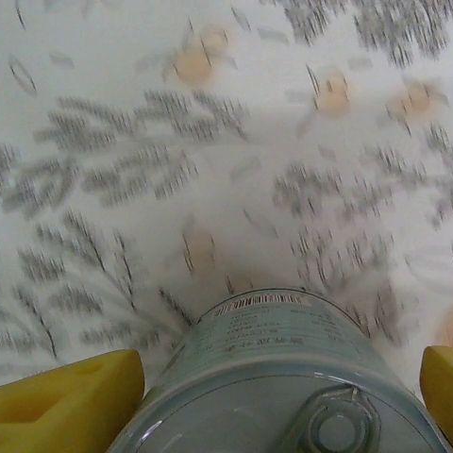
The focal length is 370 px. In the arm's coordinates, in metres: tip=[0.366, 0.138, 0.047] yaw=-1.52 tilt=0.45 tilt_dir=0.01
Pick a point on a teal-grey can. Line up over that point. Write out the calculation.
Teal-grey can: pixel (276, 341)
Going straight down, the gripper lands at: (283, 366)
Offset right in the picture ≈ -0.002 m
Offset up in the picture ≈ 0.013 m
Picture right, in the arm's axes = (cos(yaw), sin(yaw)) = (cos(-1.52), sin(-1.52)) = (0.051, -0.999)
Picture up, in the arm's axes = (-sin(yaw), cos(yaw)) = (0.999, 0.051)
Move = offset right × picture right + offset up × picture up = -0.002 × (0.051, -0.999) + 0.013 × (0.999, 0.051) = (0.013, 0.003) m
Target = tip + move = (0.366, 0.138) + (0.013, 0.003) = (0.379, 0.141) m
Length of the move = √(0.013² + 0.003²) = 0.013 m
Lined up to begin with (within 0.02 m)? 0.013 < 0.02, so yes
